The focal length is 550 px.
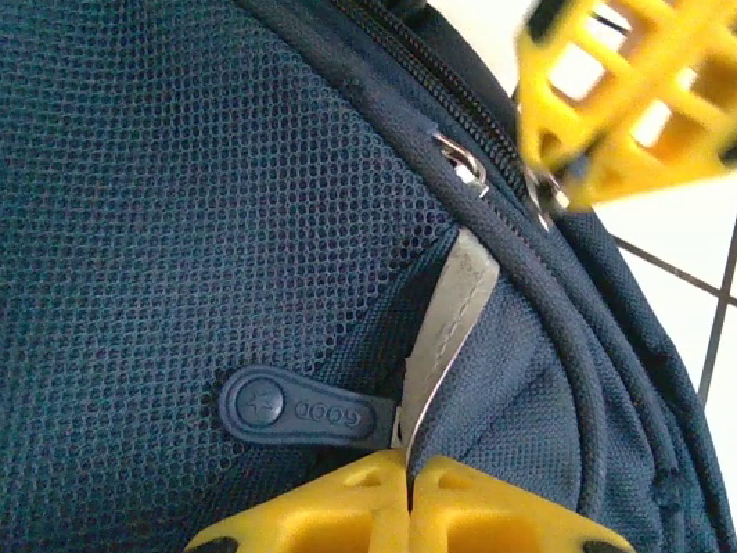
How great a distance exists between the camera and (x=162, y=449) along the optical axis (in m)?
0.087

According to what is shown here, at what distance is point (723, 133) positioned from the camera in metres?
0.097

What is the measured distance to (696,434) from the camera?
11.4 cm

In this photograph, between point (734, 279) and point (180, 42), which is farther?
point (734, 279)

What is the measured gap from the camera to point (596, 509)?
0.093 metres

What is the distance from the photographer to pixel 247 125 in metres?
0.098

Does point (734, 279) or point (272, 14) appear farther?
point (734, 279)

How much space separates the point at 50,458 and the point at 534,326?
8.0 cm

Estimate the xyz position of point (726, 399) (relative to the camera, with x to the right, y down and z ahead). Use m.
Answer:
(0.122, 0.042, 0.180)

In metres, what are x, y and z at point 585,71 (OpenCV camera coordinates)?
(0.089, -0.084, 0.220)

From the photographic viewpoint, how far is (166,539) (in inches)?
3.39

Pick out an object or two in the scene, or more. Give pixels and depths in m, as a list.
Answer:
- pale grey reflective strip (453, 301): 0.090 m

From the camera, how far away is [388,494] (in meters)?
0.075

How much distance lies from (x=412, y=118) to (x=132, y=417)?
6.8 cm

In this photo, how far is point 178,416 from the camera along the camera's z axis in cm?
8.9

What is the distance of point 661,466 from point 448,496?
60 mm

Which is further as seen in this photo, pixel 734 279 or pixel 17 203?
pixel 734 279
